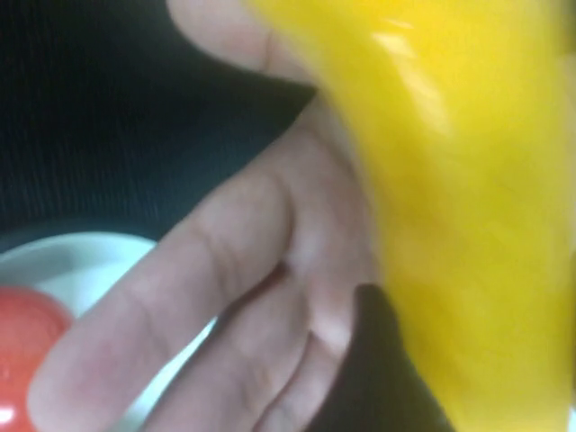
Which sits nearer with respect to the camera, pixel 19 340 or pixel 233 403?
pixel 233 403

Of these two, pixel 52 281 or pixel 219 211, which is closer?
pixel 219 211

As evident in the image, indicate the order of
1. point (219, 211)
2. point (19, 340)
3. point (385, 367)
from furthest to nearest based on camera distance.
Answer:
1. point (19, 340)
2. point (219, 211)
3. point (385, 367)

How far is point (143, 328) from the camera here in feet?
0.342

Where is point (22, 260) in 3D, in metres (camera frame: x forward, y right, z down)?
(0.260, -0.123, 0.018)

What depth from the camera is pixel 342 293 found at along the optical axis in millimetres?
130

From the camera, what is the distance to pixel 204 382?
0.404 ft

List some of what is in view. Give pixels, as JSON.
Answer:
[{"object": "banana", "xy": [467, 180]}]

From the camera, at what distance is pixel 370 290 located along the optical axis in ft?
0.382

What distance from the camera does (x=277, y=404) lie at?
0.136 meters

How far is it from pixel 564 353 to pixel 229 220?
71 millimetres

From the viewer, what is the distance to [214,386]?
0.403 ft

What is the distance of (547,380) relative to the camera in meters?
0.103

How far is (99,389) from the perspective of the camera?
9.9 centimetres

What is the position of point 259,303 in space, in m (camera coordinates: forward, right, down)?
(0.129, -0.005, 0.020)

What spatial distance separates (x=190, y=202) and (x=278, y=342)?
0.186 metres

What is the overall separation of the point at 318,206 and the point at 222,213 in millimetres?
24
